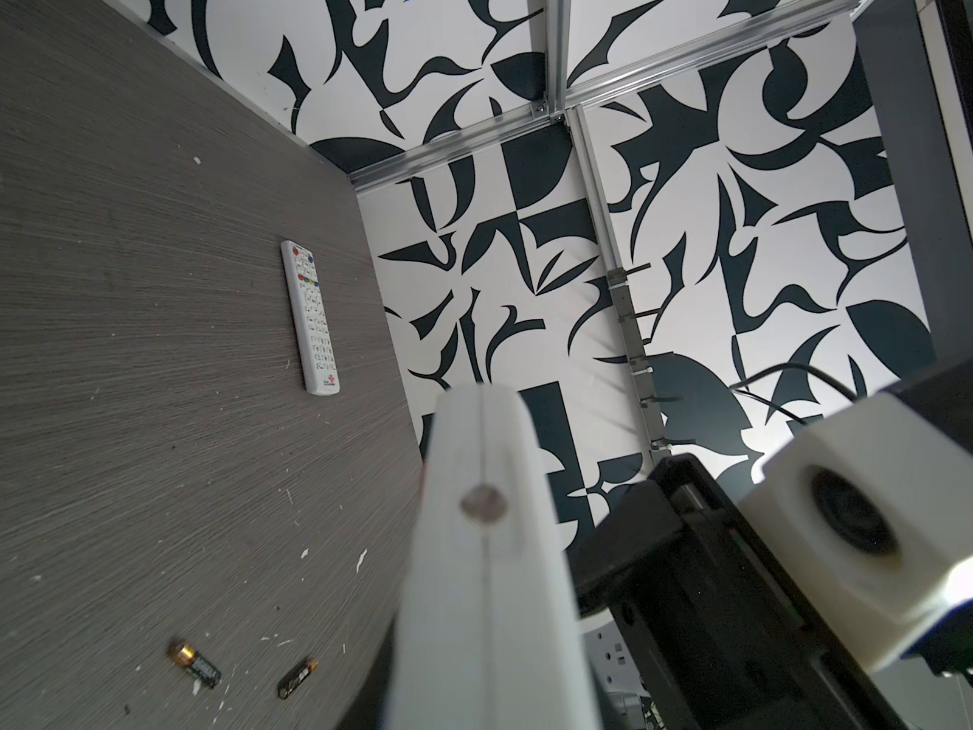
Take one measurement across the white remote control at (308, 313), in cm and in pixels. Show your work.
Real size ≈ 18.5 cm
Opposite edges: (295, 243), (324, 395)
Size in pixels = √((324 − 295)² + (395 − 243)²) = 155 px
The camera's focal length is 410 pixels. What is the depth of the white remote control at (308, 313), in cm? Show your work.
Depth = focal length × real size ÷ size in pixels = 410 × 18.5 ÷ 155 = 48.9 cm
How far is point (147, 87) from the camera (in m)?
0.371
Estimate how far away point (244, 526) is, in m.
0.359
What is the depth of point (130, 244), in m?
0.318
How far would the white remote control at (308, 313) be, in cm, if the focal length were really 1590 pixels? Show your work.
Depth = focal length × real size ÷ size in pixels = 1590 × 18.5 ÷ 155 = 189.8 cm
